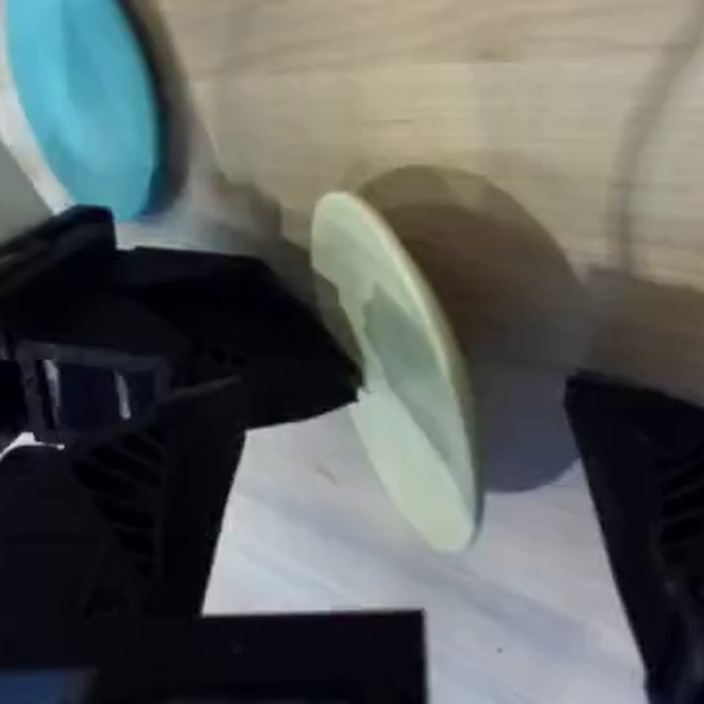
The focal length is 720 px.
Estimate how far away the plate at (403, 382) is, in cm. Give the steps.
Physical size ≈ 10.7 cm
Edge pixels: (353, 194), (451, 551)
Apparent size = √((451 − 353)² + (551 − 194)²) = 370 px
Depth = focal length × physical size ÷ apparent size = 720 × 10.7 ÷ 370 = 20.8 cm
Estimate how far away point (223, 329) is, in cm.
24.4
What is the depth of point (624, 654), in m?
0.240
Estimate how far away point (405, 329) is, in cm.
19.2
